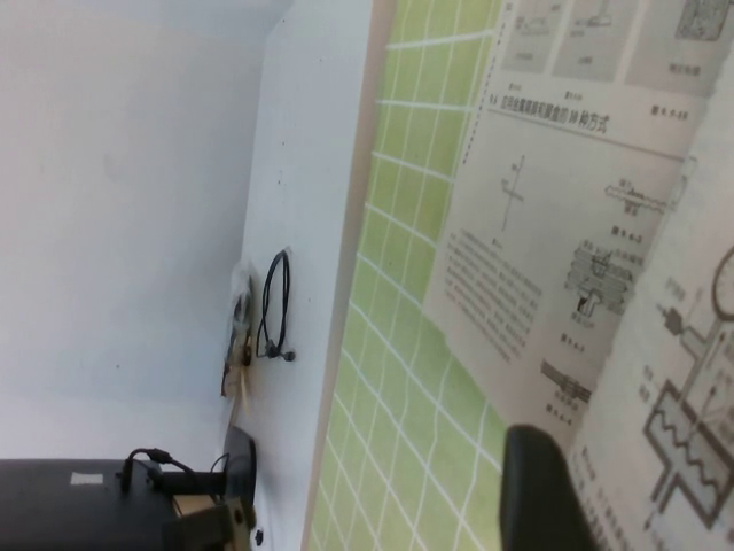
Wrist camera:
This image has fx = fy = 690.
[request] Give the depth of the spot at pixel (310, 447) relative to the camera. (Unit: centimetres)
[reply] Approx. 64.0 cm
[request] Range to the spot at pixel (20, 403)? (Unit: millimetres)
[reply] Approx. 1459 mm
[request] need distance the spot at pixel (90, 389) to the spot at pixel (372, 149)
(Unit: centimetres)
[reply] Approx. 114.1 cm
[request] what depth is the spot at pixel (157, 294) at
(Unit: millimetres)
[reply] Approx. 1462 mm
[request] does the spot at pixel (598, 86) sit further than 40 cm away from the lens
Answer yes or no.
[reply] No
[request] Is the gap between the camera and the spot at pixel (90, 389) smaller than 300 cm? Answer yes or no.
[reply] Yes
